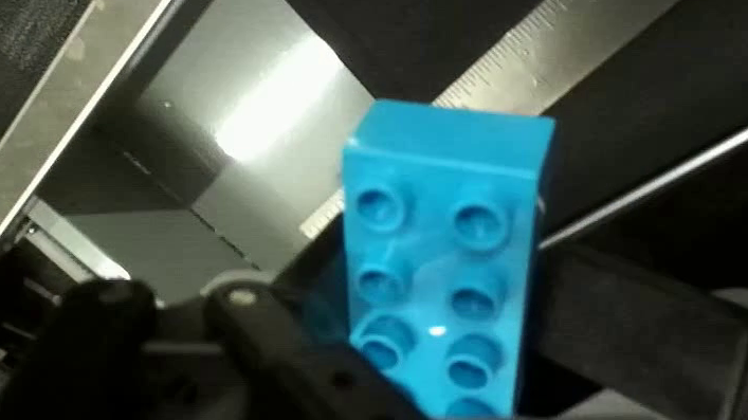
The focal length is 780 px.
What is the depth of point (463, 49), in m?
0.241
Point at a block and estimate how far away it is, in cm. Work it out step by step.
Location: (443, 272)
Edge pixels: (343, 248), (530, 274)
Apparent size = sqrt((530 - 343)^2 + (274 - 248)^2) = 189 px
Real size: about 3.2 cm
Depth = focal length * real size / apparent size = 780 * 3.2 / 189 = 13.2 cm
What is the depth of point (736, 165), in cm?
24.0
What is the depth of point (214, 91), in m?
0.304
